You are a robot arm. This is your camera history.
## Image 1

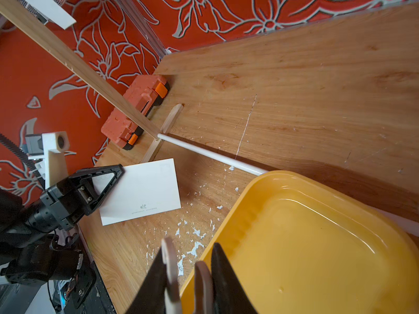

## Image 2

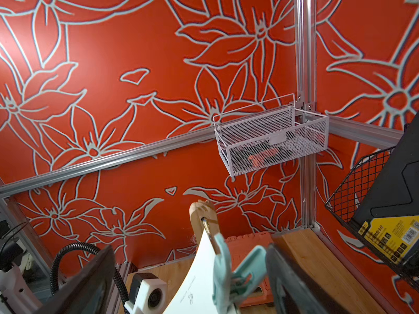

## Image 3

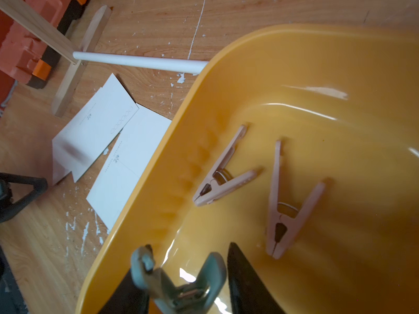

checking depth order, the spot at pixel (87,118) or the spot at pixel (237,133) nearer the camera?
The spot at pixel (87,118) and the spot at pixel (237,133) differ in depth, and the closer of them is the spot at pixel (237,133).
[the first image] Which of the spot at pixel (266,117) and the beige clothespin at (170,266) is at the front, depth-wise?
Between the beige clothespin at (170,266) and the spot at pixel (266,117), the nearer to the camera turns out to be the beige clothespin at (170,266).
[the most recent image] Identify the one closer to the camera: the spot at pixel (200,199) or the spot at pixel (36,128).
Of the spot at pixel (200,199) and the spot at pixel (36,128), the shallower in depth is the spot at pixel (200,199).
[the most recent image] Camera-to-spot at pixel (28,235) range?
The z-distance from the camera to the spot at pixel (28,235) is 262 millimetres.
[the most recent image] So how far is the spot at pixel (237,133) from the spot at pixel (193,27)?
The distance from the spot at pixel (237,133) to the spot at pixel (193,27) is 166 millimetres.
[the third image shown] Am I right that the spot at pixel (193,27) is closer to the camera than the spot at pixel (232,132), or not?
no
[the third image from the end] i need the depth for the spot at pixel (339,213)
The distance from the camera to the spot at pixel (339,213) is 230 millimetres.
